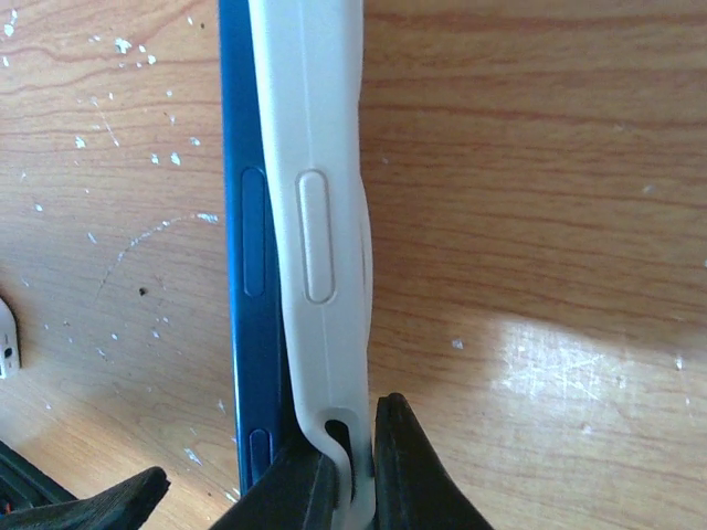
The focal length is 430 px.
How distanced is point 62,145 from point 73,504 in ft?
0.523

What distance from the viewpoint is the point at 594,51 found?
0.270ft

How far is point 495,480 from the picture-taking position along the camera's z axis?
0.128 metres

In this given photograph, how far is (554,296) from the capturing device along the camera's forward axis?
10.1 centimetres

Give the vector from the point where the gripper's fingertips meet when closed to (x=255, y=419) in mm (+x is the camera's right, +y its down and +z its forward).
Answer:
(-18, -7, -25)

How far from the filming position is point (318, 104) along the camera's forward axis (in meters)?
0.052

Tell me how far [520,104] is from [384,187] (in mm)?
39

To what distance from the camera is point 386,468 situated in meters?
0.068

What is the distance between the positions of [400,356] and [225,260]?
74 millimetres

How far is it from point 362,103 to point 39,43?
0.525ft

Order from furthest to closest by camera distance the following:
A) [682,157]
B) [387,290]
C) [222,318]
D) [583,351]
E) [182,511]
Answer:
[182,511] → [222,318] → [387,290] → [583,351] → [682,157]

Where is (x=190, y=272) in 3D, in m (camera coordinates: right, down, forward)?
(-0.066, 0.004, 0.175)

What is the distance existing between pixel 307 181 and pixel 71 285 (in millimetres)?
239

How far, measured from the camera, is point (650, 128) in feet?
0.268

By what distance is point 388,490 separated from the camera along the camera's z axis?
0.064m

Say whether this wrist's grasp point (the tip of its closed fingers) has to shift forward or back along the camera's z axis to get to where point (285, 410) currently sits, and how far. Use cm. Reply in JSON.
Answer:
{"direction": "back", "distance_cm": 2.4}

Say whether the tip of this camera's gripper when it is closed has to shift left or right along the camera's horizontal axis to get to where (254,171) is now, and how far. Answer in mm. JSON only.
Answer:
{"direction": "left", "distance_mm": 16}

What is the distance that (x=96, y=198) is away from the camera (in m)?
0.195

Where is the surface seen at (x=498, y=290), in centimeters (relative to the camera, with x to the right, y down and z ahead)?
(3.6, 0.7, 10.8)

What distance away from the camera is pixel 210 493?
23.0cm

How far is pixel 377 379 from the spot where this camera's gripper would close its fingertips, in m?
0.045

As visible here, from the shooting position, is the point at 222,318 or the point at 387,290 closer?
the point at 387,290

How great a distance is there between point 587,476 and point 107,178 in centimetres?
20.5

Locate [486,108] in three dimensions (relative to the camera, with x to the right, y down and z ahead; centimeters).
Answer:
(3.0, -3.4, 9.6)

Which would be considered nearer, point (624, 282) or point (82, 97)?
point (624, 282)

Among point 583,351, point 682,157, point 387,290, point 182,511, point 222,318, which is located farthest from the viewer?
point 182,511

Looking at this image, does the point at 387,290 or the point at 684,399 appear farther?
the point at 387,290
